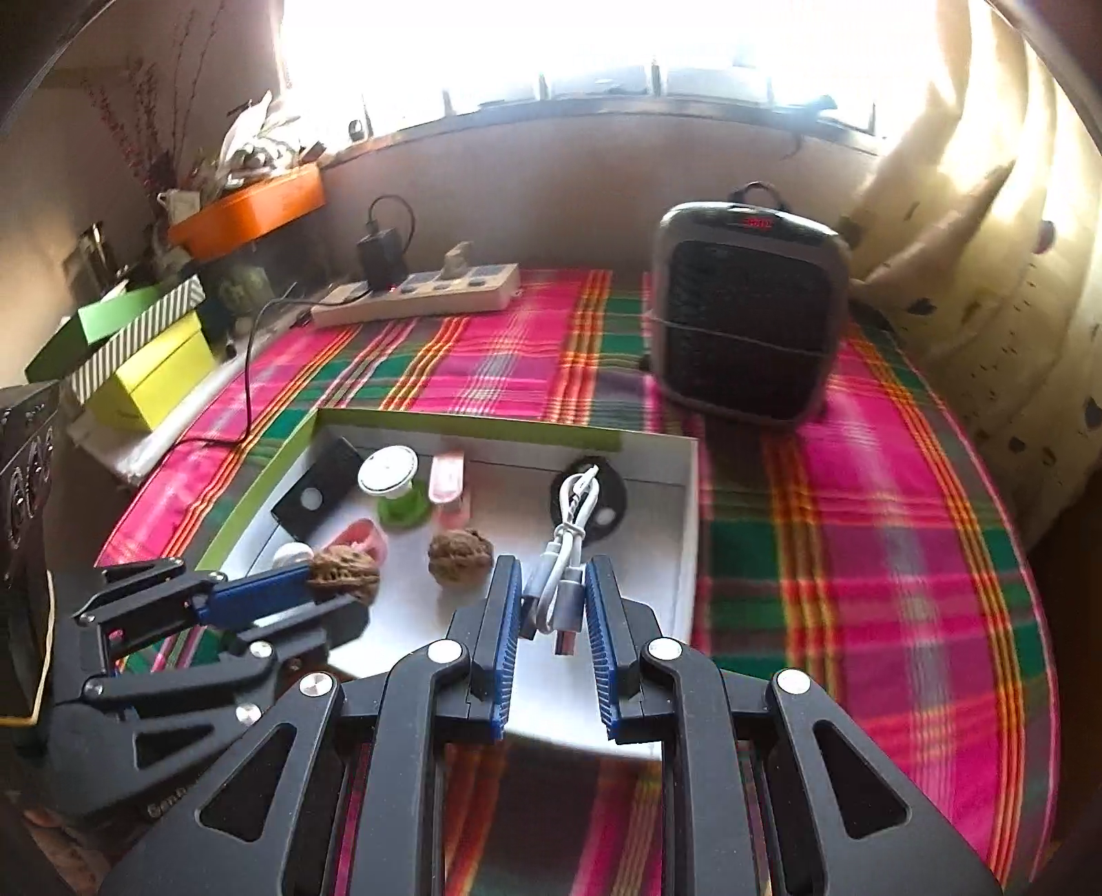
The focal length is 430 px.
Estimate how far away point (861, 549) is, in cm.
18.0
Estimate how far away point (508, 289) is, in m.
0.416
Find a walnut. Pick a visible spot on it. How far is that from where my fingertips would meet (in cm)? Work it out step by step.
Where the fingertips would meet: at (550, 579), depth ≈ 12.9 cm
Walnut: at (461, 558), depth ≈ 17.7 cm
Forward = object depth - fingertip depth = 17.7 - 12.9 = 4.8 cm
Right of the fingertips ≈ -3.8 cm
Down from the fingertips ≈ 0.5 cm
Distance = √(forward² + right² + down²) = √(4.8² + (-3.8)² + 0.5²) = 6.1 cm
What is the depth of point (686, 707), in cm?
6.2
